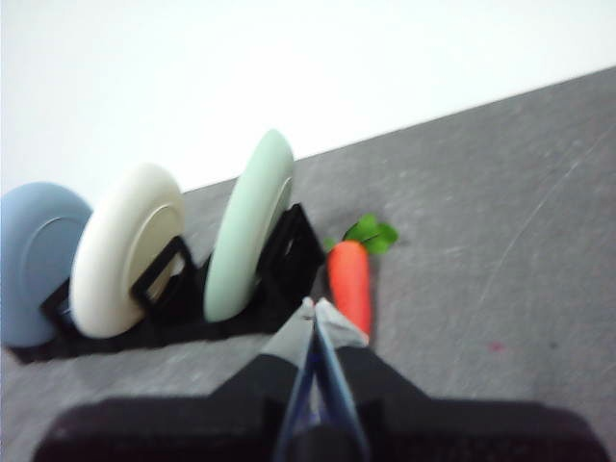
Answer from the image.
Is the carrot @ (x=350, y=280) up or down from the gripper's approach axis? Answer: down
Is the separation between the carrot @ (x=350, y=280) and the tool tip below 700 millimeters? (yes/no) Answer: yes
